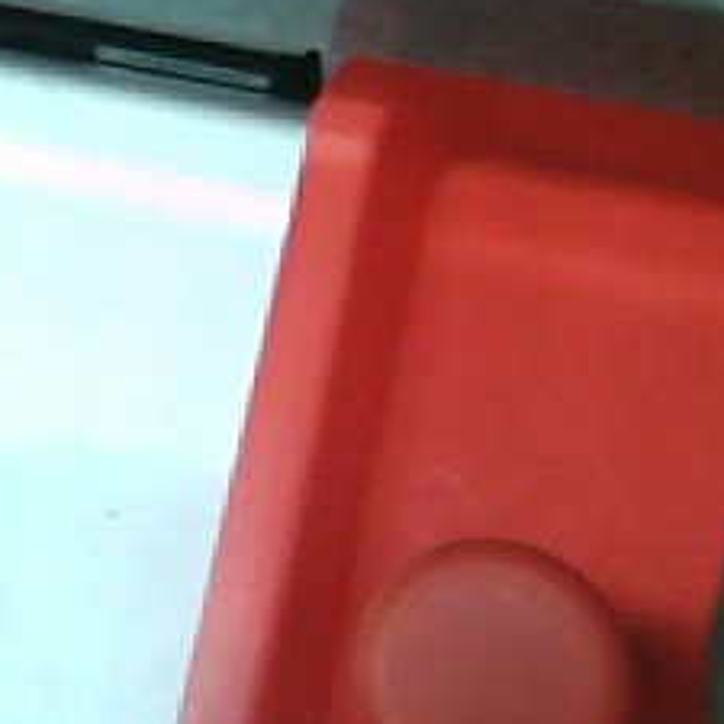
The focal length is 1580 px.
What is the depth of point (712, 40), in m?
0.240
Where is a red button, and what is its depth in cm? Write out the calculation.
Position in the image: (493, 658)
Endpoints: (365, 678), (632, 678)
Apparent span = 632 - 365 = 267 px
Real span ~ 3.6 cm
Depth = focal length * real span / apparent span = 1580 * 3.6 / 267 = 21.3 cm
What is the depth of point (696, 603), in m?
0.291
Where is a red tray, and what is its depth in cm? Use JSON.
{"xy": [603, 336], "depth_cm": 30.8}
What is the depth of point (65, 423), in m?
0.316
